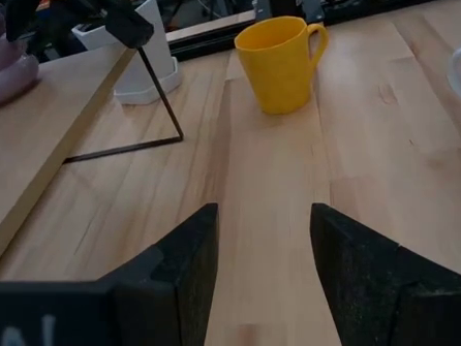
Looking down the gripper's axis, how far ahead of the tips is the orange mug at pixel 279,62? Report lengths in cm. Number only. 30.2
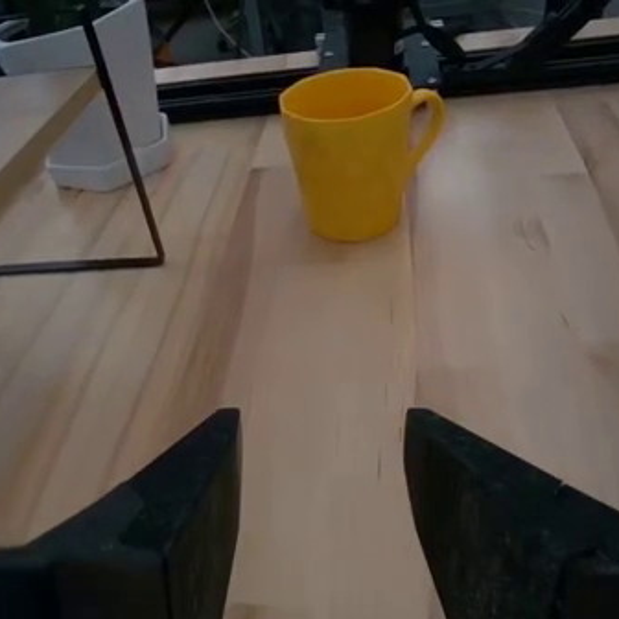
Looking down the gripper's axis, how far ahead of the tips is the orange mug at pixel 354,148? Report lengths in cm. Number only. 30.2
